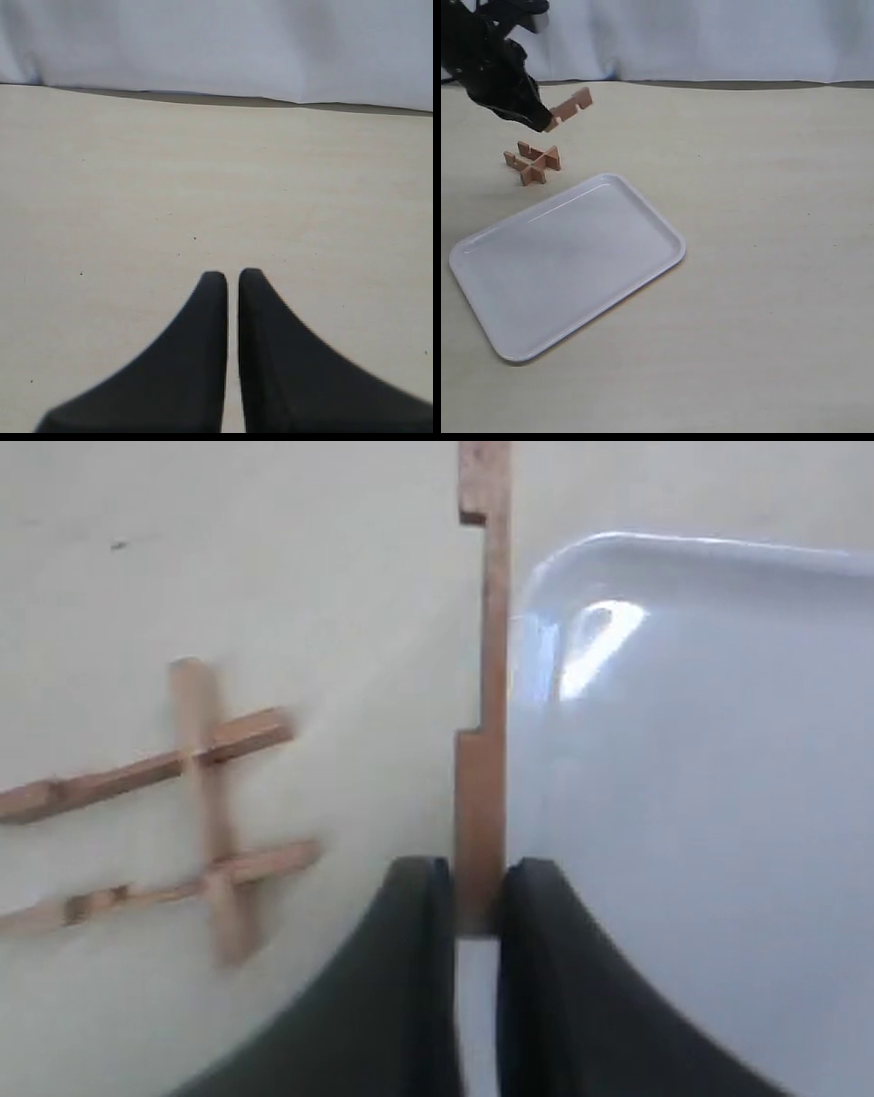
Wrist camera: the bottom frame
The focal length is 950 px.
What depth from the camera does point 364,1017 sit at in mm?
80

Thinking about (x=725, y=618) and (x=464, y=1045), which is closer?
(x=464, y=1045)

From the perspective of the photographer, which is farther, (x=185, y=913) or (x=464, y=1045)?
(x=185, y=913)

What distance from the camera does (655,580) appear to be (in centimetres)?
26.1

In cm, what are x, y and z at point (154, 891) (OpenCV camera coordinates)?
(-7.4, 3.2, 25.9)

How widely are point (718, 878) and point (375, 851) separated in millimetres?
92

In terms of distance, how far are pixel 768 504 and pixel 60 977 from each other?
23.0 cm

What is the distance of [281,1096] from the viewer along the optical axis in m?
0.07

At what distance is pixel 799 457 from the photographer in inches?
10.39

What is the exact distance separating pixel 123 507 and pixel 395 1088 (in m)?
0.24

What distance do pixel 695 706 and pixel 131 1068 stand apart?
177 millimetres

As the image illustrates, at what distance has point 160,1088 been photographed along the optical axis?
258 mm

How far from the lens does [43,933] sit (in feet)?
0.85

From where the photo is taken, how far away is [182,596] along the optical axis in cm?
26.5

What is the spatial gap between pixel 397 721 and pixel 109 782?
7.7 cm

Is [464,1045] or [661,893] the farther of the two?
[661,893]

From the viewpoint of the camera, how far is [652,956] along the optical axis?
0.837ft

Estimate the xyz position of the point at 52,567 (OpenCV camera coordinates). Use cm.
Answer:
(-10.5, -5.5, 26.7)

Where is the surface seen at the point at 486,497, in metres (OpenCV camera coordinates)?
(0.006, -0.031, 0.108)

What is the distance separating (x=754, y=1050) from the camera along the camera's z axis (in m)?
0.25

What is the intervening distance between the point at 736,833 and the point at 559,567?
0.09m
